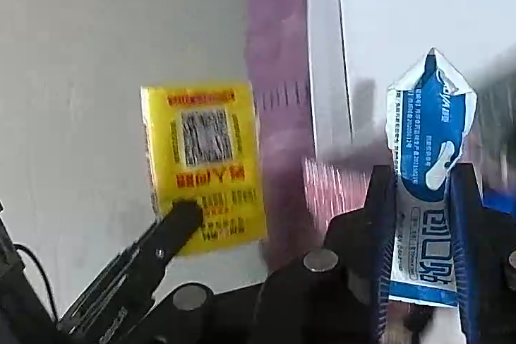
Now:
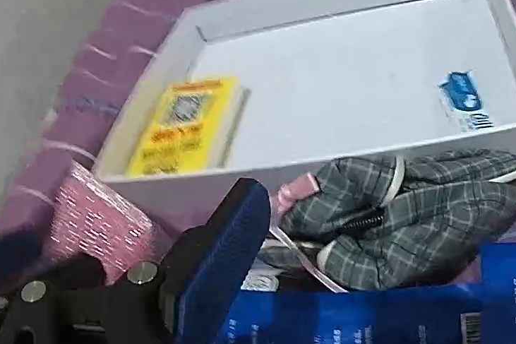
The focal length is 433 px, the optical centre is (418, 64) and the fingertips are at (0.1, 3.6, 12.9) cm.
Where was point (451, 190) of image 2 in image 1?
out of view
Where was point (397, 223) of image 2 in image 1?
out of view
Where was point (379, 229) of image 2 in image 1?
out of view
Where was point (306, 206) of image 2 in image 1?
[484, 143]
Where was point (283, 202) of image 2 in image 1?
[466, 142]
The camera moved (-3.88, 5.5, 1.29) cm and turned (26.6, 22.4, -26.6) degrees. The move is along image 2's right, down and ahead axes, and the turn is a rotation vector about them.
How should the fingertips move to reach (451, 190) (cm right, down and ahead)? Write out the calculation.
In image 1: out of view, so can't triangulate
Estimated depth ≈ 14.8 cm
Right of the camera = (x - centre x) × depth / focal length = (451 - 418) × 14.8 / 433 = 1.1 cm
Down from the camera = (y - centre y) × depth / focal length = (190 - 64) × 14.8 / 433 = 4.3 cm
Offset = (right, down, depth) - fingertips = (1.1, 4.3, 14.8) - (0.1, 3.6, 12.9) = (1.0, 0.7, 1.9) cm
Between the fingers? no
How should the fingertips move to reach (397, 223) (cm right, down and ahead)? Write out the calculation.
In image 1: out of view, so can't triangulate
Estimated depth ≈ 13.2 cm
Right of the camera ≈ -0.7 cm
Down from the camera ≈ 5.1 cm
Offset = (right, down, depth) - fingertips = (-0.7, 5.1, 13.2) - (0.1, 3.6, 12.9) = (-0.8, 1.5, 0.3) cm
Between the fingers? maybe
